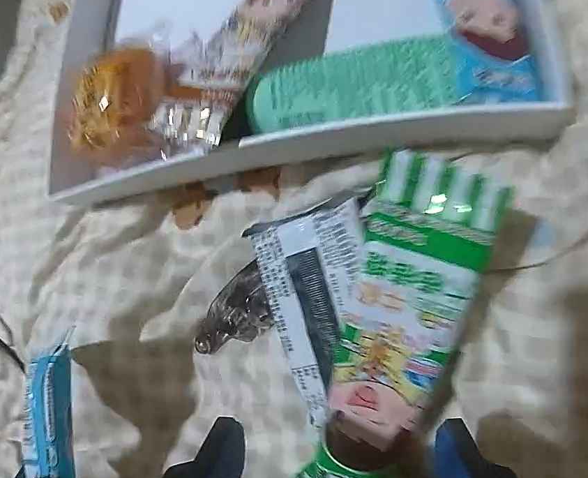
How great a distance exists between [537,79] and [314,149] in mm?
96

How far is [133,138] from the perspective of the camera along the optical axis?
208mm

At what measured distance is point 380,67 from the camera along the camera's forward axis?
169 millimetres

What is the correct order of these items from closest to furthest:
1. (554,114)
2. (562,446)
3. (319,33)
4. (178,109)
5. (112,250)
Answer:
(562,446) < (554,114) < (178,109) < (319,33) < (112,250)

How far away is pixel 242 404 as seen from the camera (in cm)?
18.9

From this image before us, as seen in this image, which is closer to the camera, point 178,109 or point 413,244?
point 413,244

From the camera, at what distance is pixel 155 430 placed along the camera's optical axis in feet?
0.677

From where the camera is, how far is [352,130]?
15.8 cm

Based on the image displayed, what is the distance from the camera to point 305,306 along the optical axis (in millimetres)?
163

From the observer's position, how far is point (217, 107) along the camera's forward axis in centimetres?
16.5

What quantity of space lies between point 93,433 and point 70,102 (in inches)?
7.78

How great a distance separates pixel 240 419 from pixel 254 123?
13.4cm

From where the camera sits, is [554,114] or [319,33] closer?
[554,114]

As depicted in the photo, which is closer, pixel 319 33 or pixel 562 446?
pixel 562 446

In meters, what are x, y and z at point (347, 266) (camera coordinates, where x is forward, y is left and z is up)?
(0.156, -0.019, -0.010)

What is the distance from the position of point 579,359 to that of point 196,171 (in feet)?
0.585

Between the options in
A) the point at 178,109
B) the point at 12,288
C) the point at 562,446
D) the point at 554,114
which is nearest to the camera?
the point at 562,446

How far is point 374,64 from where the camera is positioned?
0.169 metres

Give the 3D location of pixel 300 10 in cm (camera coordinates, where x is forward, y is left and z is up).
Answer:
(18.5, 0.0, 11.0)

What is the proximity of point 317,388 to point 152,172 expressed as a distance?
0.407 feet

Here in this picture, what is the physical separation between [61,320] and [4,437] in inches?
5.79

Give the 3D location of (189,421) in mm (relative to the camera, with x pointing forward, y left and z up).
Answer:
(204, 56, -92)

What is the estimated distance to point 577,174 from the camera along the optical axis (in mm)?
128
